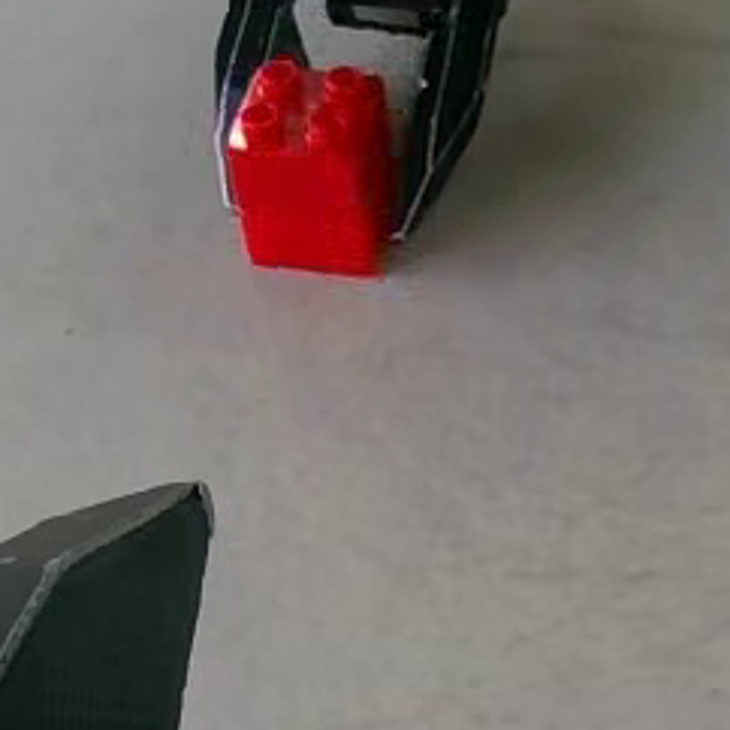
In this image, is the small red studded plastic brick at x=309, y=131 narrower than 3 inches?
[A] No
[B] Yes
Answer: [B]
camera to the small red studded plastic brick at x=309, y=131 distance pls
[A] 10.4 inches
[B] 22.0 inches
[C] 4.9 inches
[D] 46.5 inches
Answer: [A]
